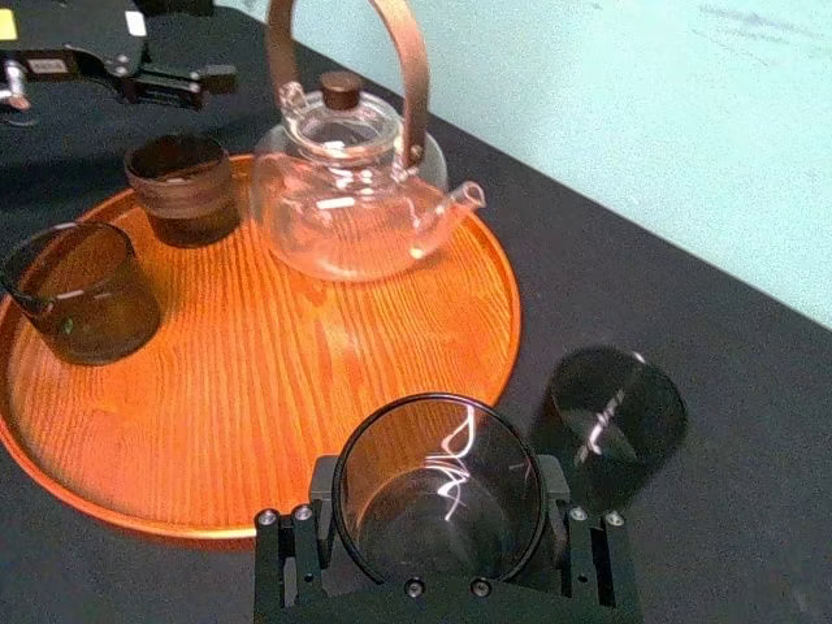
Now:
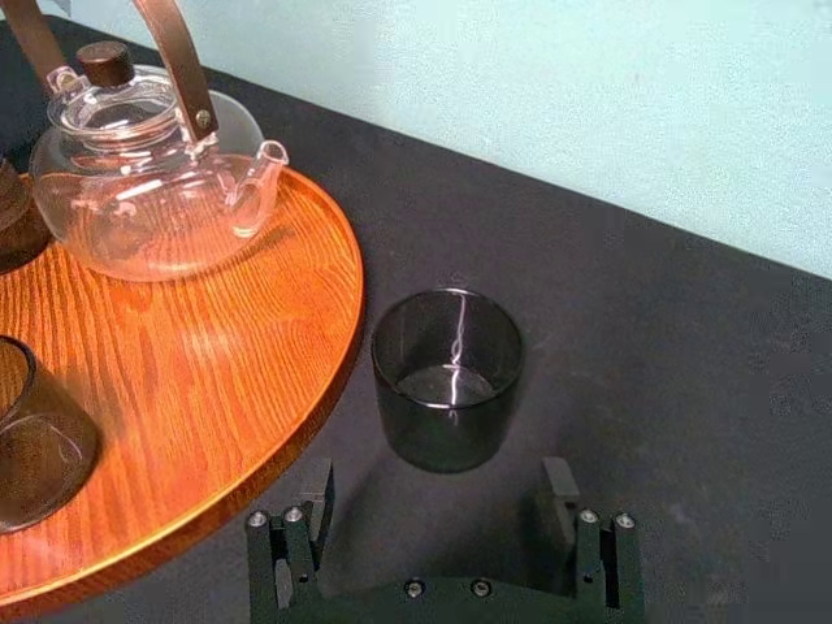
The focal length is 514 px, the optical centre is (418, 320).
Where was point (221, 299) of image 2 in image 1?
[386, 308]
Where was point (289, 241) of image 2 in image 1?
[447, 265]
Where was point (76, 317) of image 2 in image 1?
[260, 299]
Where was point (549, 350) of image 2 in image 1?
hidden
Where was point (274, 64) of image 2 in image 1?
[439, 91]
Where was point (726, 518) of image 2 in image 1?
out of view
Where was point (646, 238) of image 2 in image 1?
[785, 326]
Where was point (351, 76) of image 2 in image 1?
[515, 117]
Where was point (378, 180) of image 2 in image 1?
[529, 220]
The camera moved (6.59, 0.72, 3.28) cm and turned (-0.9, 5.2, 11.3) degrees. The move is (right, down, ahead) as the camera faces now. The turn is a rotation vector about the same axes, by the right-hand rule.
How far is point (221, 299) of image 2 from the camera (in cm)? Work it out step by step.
Match in image 1: (386, 308)
Lens distortion: small
Without the rotation = (386, 308) rotated by (0.9, -5.2, -11.3) degrees = (336, 311)
Shift in x = 336 − 221 = 115 px
Pixels from centre = 336 − 418 = -82 px
Depth = (focal length × move right − pixels from centre × move ahead) ÷ shift = (514 × 6.59 − (-82) × 3.28) ÷ 115 = (3387.26 − (-268.96)) ÷ 115 = 3656.22 ÷ 115 = 31.8 cm
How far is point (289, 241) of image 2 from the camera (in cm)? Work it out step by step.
Match in image 1: (447, 265)
Lens distortion: small
Without the rotation = (447, 265) rotated by (0.9, -5.2, -11.3) degrees = (388, 257)
Shift in x = 388 − 289 = 99 px
Pixels from centre = 388 − 418 = -30 px
Depth = (focal length × move right − pixels from centre × move ahead) ÷ shift = (514 × 6.59 − (-30) × 3.28) ÷ 99 = (3387.26 − (-98.4)) ÷ 99 = 3485.66 ÷ 99 = 35.2 cm
